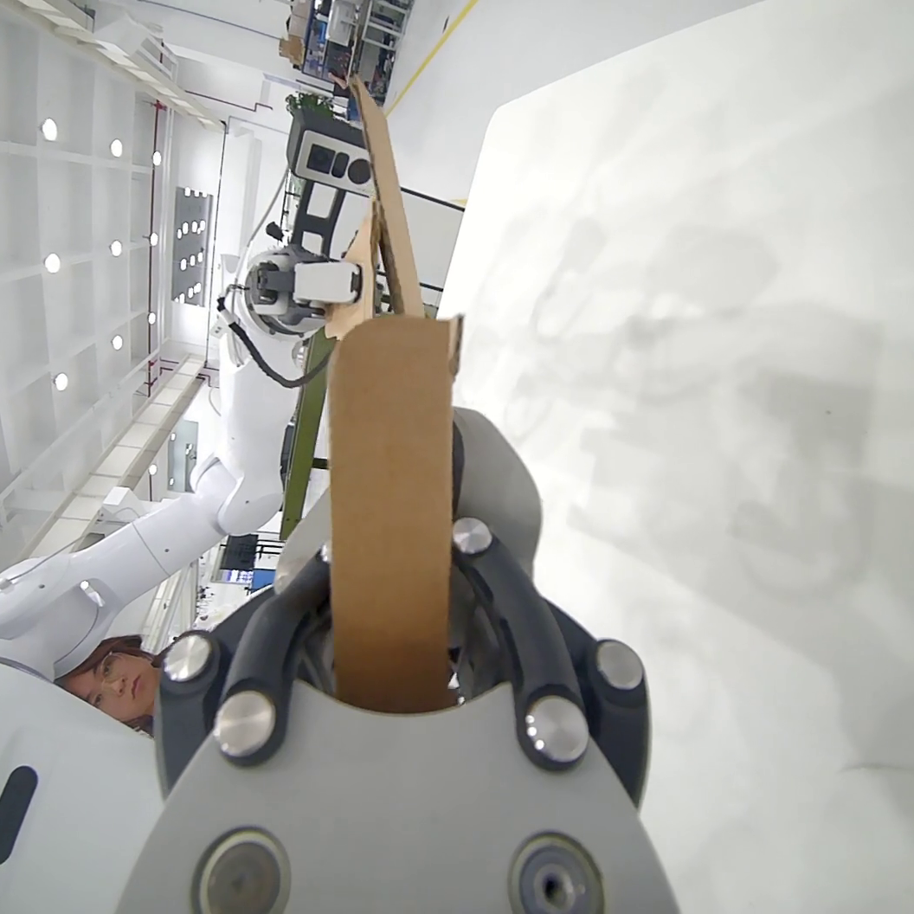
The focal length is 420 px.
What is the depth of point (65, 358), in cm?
499.6
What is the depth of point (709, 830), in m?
0.184
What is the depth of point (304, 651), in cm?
7.3
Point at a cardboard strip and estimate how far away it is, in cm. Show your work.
Pixel: (390, 485)
Opposite edges: (328, 393), (451, 395)
Apparent span = √((451 - 328)² + (395 - 393)²) = 123 px
Real span ≈ 2.3 cm
Distance = focal length · real span / apparent span = 420 · 2.3 / 123 = 7.9 cm
